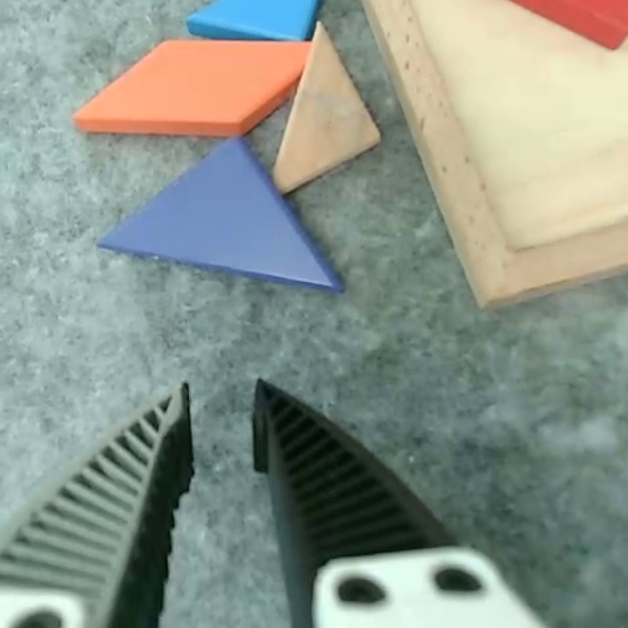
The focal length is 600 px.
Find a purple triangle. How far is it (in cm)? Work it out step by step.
Pixel: (220, 222)
Edge pixels: (219, 270), (242, 139)
Apparent size = sqrt((242 - 219)^2 + (270 - 139)^2) = 133 px
Actual size ≈ 3.4 cm
Distance from the camera = focal length * actual size / apparent size = 600 * 3.4 / 133 = 15.3 cm
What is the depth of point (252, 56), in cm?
16.8
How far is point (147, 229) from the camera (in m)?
0.159
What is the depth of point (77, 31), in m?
0.190
